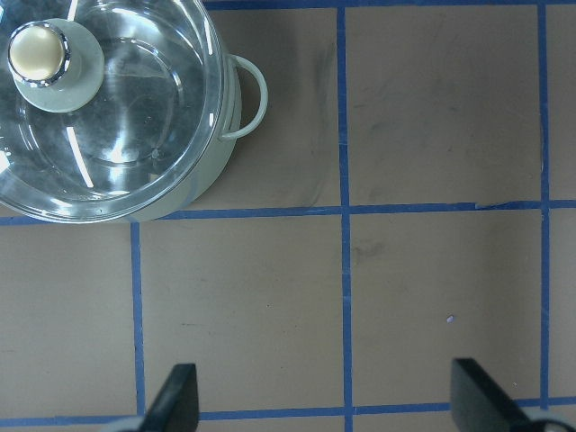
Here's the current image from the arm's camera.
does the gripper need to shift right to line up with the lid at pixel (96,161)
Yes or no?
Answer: no
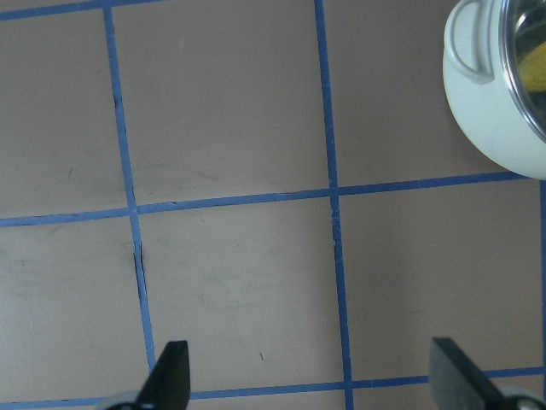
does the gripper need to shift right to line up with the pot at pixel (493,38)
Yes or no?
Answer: yes
